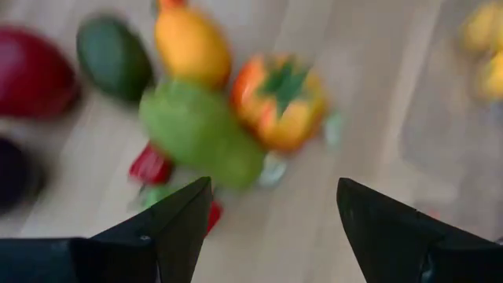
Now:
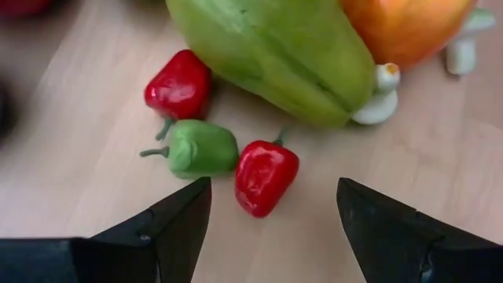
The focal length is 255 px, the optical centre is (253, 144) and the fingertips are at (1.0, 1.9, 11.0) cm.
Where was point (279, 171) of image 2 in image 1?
[211, 213]
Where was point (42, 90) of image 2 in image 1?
[62, 159]
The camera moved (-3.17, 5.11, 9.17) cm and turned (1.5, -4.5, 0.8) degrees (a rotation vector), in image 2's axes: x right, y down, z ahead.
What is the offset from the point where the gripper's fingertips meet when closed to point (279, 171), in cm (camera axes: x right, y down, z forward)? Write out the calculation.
Same point in image 1: (211, 213)
Lens distortion: small
Corrected for the turn = (211, 213) rotated by (-1.5, 4.5, -0.8) degrees = (232, 220)
Parallax in y = 220 - 171 = 49 px
Pixels from centre = 220 - 144 = 76 px
Depth = (focal length · move down - pixels from centre · move ahead) / parallax = (255 · 5.11 - 76 · 9.17) / 49 = (1303.05 - 696.92) / 49 = 606.13 / 49 = 12.4 cm
Right of the camera = (x - centre x) · depth / focal length = (279 - 253) · 12.4 / 255 = 1.3 cm
Down from the camera = (y - centre y) · depth / focal length = (171 - 144) · 12.4 / 255 = 1.3 cm
Offset = (right, down, depth) - fingertips = (1.3, 1.3, 12.4) - (1.0, 1.9, 11.0) = (0.3, -0.6, 1.4) cm
Between the fingers? maybe
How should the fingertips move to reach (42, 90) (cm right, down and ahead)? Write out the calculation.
Same point in image 1: (62, 159)
Lens distortion: small
Corrected for the turn = (62, 159) rotated by (-1.5, 4.5, -0.8) degrees = (92, 167)
Parallax in y = 167 - 90 = 77 px
Pixels from centre = 167 - 144 = 23 px
Depth = (focal length · move down - pixels from centre · move ahead) / parallax = (255 · 5.11 - 23 · 9.17) / 77 = (1303.05 - 210.91) / 77 = 1092.14 / 77 = 14.2 cm
Right of the camera ≈ -11.9 cm
Down from the camera ≈ -3.0 cm
Offset = (right, down, depth) - fingertips = (-11.9, -3.0, 14.2) - (1.0, 1.9, 11.0) = (-12.9, -4.9, 3.2) cm
Between the fingers? no
